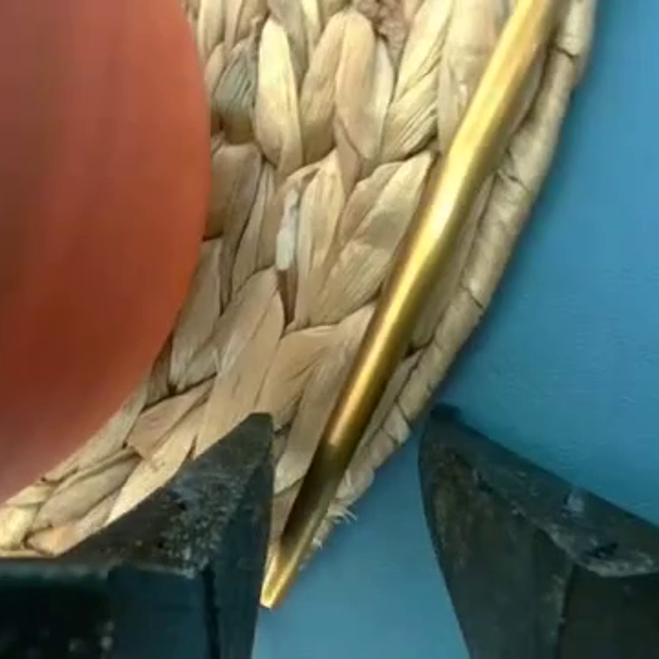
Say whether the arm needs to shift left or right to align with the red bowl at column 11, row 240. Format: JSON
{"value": "left"}
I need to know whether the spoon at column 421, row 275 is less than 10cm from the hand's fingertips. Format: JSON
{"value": true}
